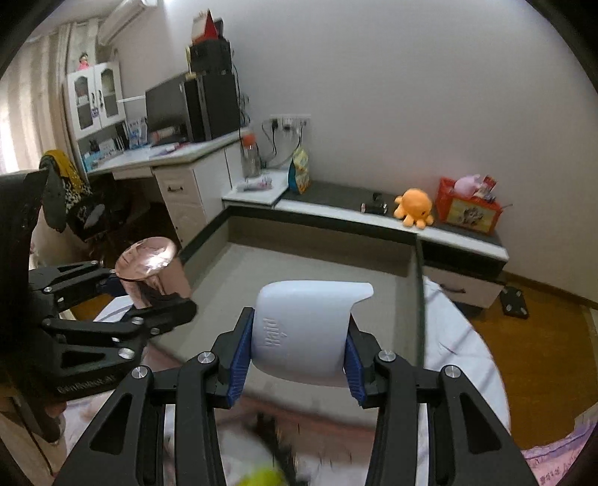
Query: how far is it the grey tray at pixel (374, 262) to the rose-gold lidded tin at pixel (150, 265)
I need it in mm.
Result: 265
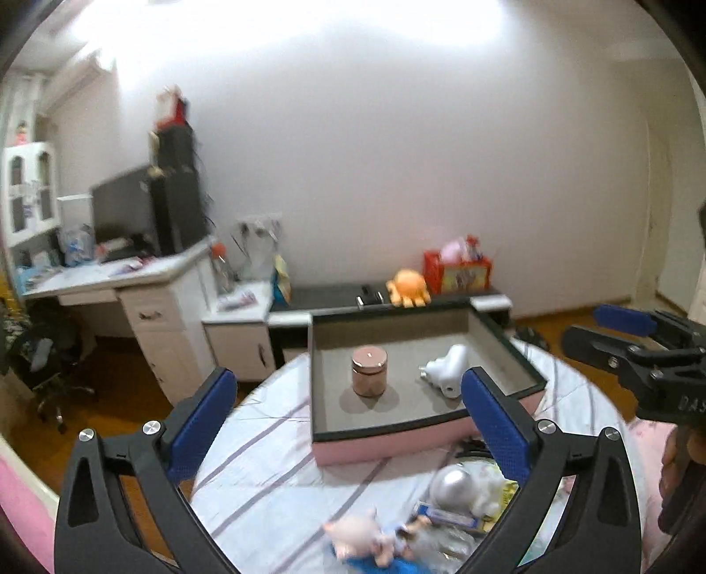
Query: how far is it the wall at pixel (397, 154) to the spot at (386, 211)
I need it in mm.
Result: 302
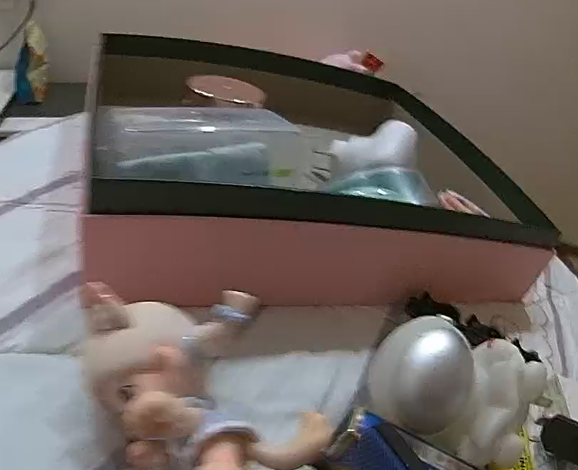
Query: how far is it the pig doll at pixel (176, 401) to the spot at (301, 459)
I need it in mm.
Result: 41
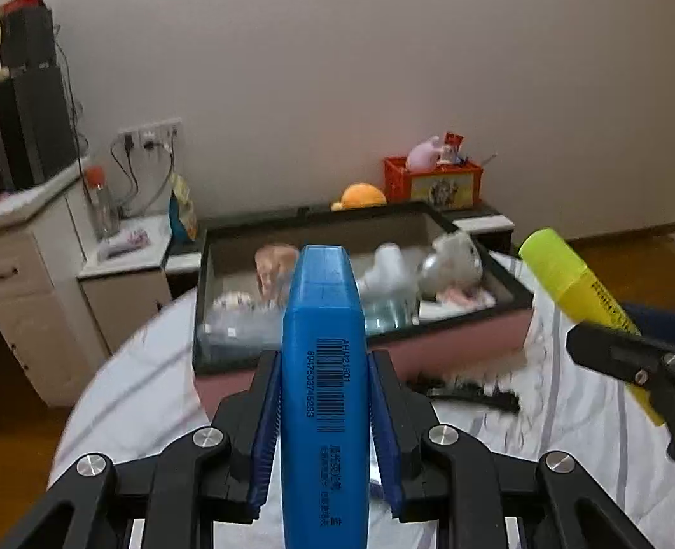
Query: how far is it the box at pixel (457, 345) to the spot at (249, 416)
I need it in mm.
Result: 248
